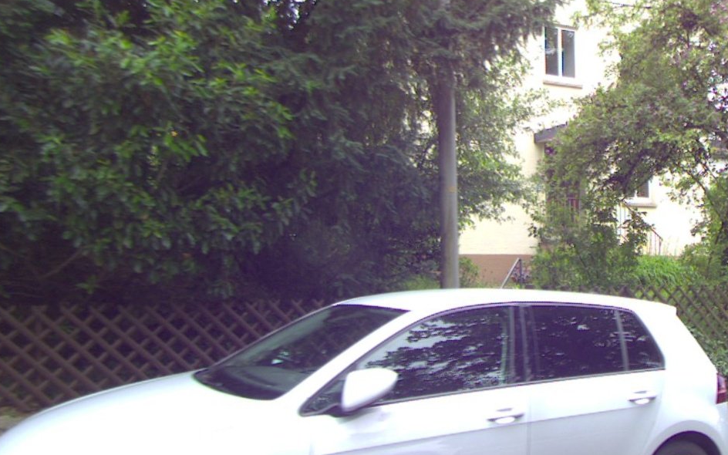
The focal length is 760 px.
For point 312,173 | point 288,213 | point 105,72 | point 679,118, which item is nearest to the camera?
point 105,72

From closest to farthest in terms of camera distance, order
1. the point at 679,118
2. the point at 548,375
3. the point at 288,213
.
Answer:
1. the point at 548,375
2. the point at 288,213
3. the point at 679,118

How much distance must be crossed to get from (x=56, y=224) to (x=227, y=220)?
1.27 meters

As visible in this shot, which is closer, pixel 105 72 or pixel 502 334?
pixel 502 334

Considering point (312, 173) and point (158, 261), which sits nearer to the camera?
point (158, 261)

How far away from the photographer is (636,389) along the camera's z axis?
12.8 ft

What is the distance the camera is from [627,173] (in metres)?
12.2

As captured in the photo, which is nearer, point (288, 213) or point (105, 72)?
point (105, 72)

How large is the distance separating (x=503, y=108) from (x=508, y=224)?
28.6 ft

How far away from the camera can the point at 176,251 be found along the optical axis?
6215 mm

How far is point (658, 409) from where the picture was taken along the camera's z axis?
3.95 m

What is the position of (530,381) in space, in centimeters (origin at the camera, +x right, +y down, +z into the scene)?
(83, 73, 367)

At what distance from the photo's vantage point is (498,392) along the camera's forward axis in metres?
3.59

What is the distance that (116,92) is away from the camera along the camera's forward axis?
217 inches

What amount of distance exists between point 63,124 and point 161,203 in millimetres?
823

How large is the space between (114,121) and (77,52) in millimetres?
761

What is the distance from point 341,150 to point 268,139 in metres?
0.77

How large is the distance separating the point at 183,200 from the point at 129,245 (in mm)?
497

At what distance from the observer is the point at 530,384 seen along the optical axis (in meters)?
3.66

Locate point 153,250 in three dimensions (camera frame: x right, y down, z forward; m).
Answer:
(-1.57, 0.18, 6.14)

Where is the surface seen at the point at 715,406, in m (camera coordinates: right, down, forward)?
(2.06, 1.01, 4.17)

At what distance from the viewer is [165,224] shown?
19.4ft

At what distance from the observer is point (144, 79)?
5.44 meters
